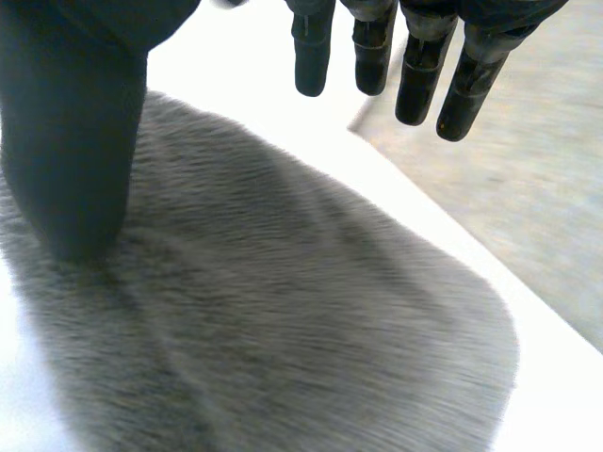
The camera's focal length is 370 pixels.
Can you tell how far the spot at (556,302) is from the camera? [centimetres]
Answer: 53.8
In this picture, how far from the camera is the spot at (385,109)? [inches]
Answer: 32.7
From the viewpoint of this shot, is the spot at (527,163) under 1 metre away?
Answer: Yes
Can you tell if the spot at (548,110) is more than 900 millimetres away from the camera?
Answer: No
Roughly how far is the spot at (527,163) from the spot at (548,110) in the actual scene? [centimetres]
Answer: 8.7
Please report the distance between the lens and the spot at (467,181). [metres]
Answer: 0.667
